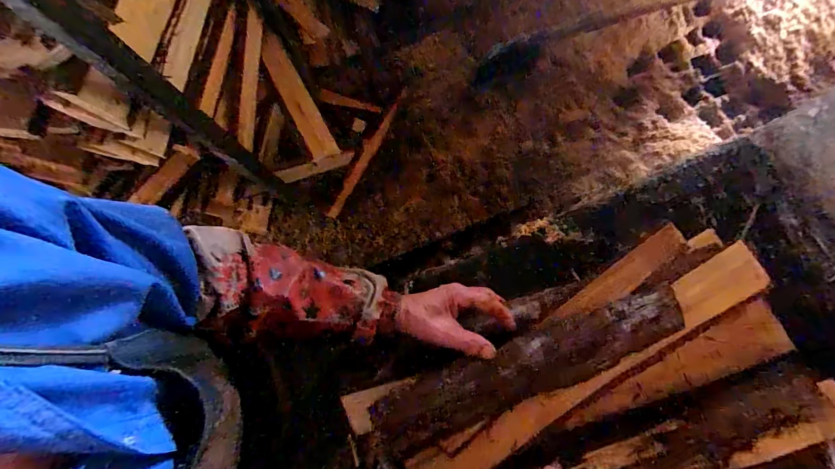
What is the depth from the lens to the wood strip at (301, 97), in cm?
114.2
